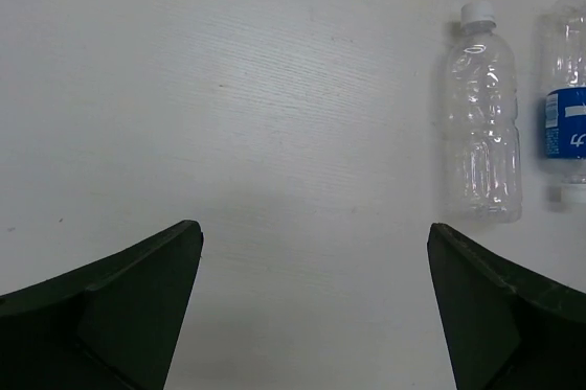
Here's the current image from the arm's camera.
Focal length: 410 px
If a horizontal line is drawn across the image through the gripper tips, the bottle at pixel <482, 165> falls above it.
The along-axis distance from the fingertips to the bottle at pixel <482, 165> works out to 207 millimetres.
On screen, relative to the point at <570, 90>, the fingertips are lower.
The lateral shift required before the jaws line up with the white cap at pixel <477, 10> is 150 millimetres to the right.
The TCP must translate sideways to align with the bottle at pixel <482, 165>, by 167 millimetres to the right.
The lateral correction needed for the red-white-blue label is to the right.
